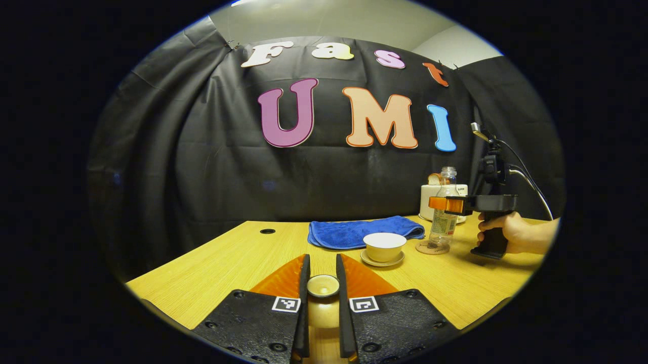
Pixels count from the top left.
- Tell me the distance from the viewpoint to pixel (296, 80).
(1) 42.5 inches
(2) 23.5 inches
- (2)
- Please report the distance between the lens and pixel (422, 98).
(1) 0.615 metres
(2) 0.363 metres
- (1)
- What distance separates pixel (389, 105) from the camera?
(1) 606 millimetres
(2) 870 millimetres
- (1)
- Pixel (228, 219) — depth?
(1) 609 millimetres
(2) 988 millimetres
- (1)
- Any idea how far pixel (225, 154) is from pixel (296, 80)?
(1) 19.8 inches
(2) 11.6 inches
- (1)
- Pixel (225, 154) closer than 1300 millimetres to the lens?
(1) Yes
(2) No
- (1)
